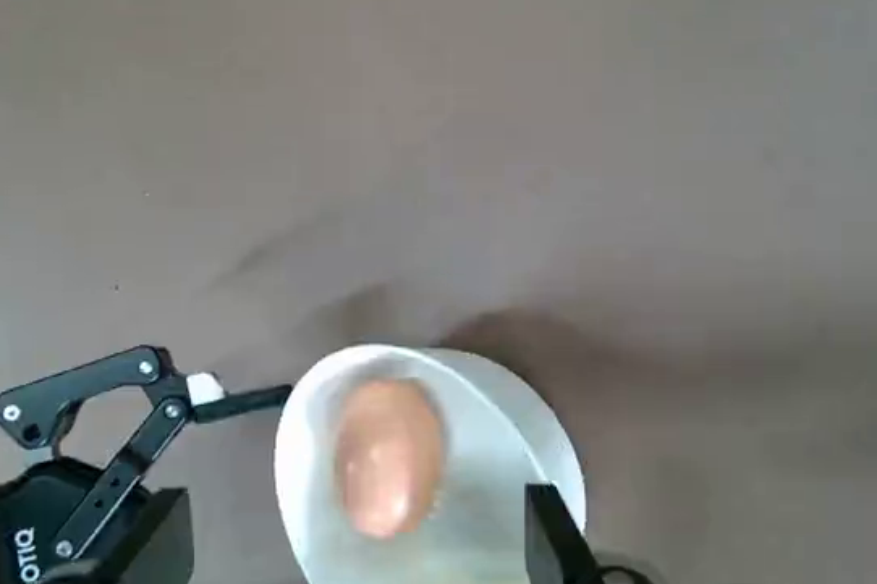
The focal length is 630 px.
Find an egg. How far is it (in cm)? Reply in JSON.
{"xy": [389, 453], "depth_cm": 20.9}
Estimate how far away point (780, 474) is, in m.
0.171
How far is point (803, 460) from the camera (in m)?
0.167
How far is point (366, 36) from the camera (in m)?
0.252
